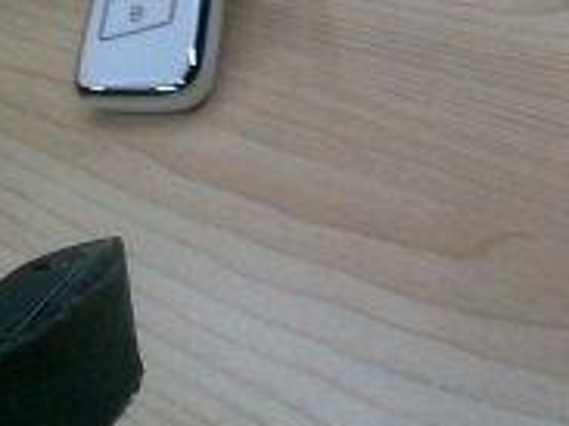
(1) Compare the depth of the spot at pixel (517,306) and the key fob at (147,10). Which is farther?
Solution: The key fob at (147,10) is the more distant one.
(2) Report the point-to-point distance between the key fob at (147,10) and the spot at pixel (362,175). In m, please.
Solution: Roughly 0.083 m in a straight line.
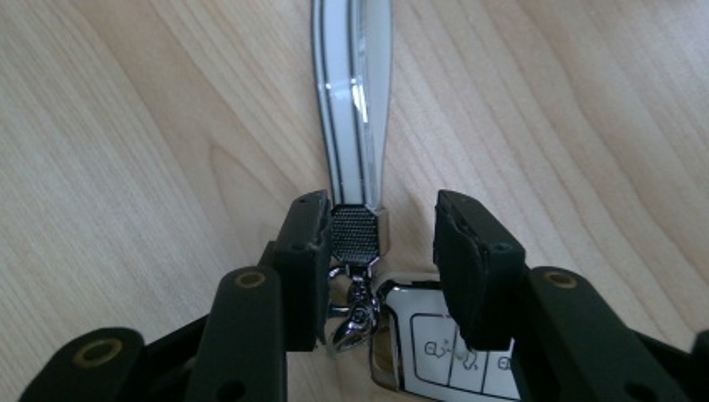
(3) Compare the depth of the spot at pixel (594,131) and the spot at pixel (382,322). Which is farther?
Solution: The spot at pixel (594,131) is the more distant one.
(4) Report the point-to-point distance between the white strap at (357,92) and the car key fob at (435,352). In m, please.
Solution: Roughly 0.081 m in a straight line.
